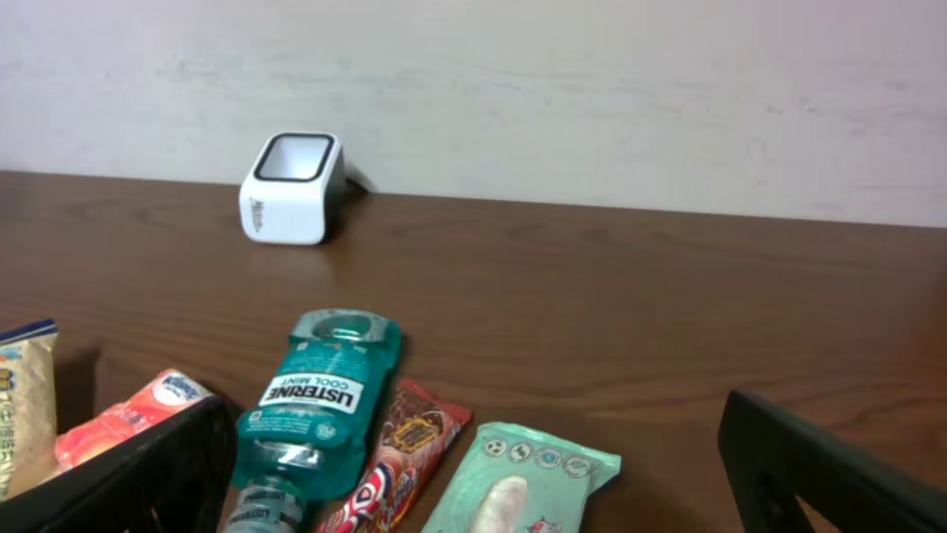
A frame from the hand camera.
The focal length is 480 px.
In an upside-down mirrored copy of this picture, flipped only top to bottom, which half holds the snack bag at <172, 393>: right or left? Format: JSON Answer: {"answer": "left"}
If the camera pans steadily, which direction, left or right, makes the snack bag at <172, 393> drop out of view soonest? Format: JSON Answer: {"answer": "right"}
